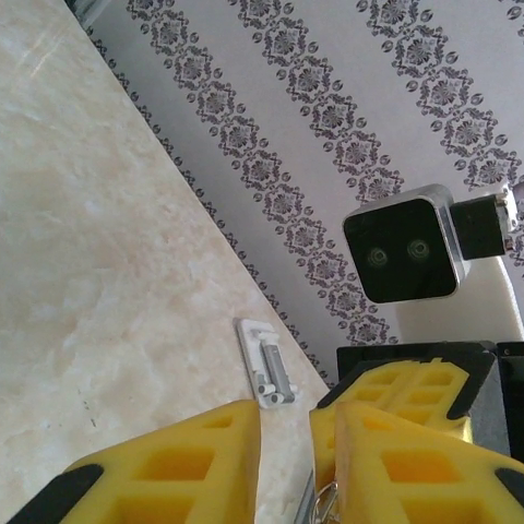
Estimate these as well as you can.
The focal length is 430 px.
> Horizontally speaking, is the white clip @ x=266, y=364 right of the tool tip? (Y/N)
N
> Along the gripper's pointing direction, would the white clip @ x=266, y=364 lie beyond a 0.6 m advance? (Y/N)
N
